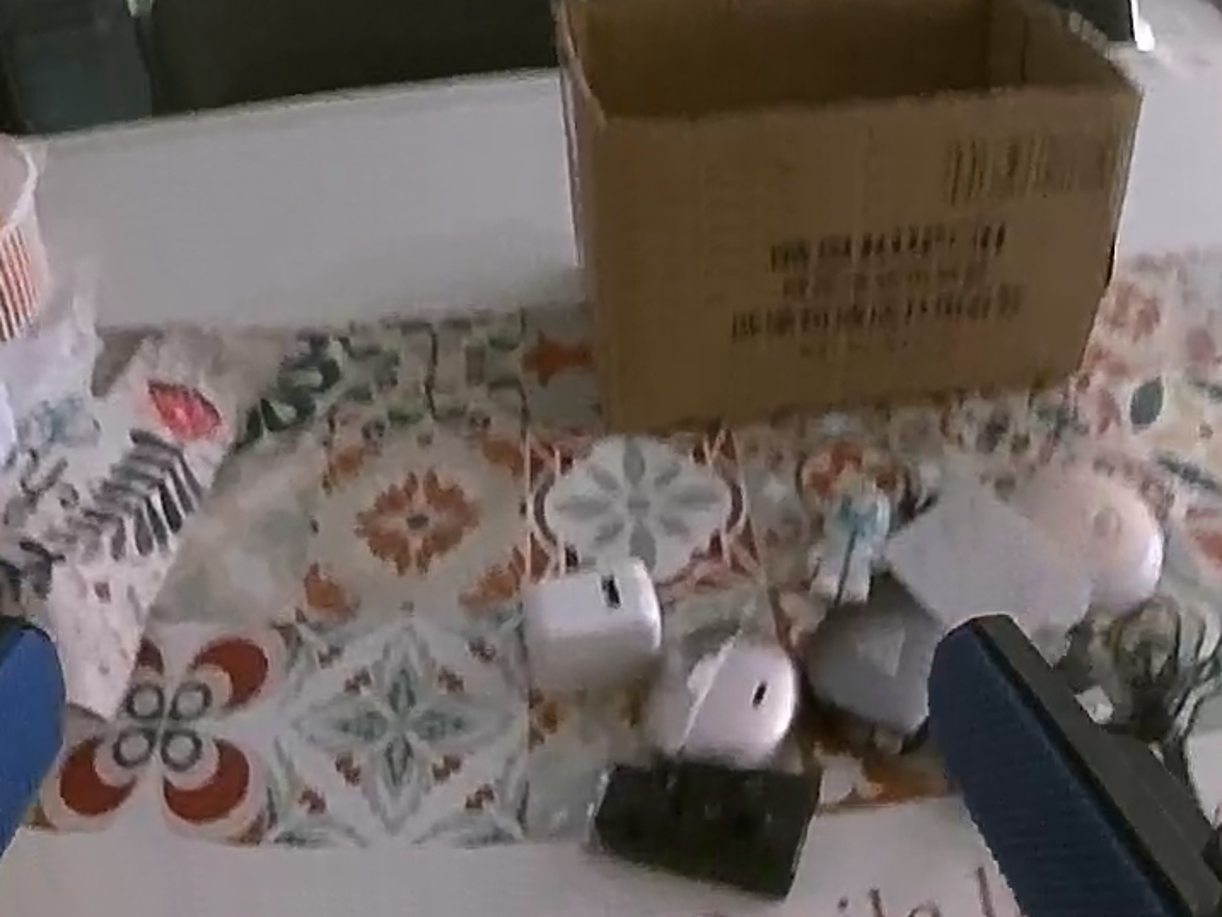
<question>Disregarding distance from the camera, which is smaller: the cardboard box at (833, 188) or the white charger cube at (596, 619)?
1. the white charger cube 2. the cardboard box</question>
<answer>1</answer>
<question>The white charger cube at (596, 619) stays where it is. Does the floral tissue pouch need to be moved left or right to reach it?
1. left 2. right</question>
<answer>2</answer>
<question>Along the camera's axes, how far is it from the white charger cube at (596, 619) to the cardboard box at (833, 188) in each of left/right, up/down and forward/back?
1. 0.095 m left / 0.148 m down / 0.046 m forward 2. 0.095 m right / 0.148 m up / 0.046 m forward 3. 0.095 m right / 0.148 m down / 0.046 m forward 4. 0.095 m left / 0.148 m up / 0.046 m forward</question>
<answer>2</answer>
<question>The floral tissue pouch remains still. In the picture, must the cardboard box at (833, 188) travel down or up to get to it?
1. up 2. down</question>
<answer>2</answer>
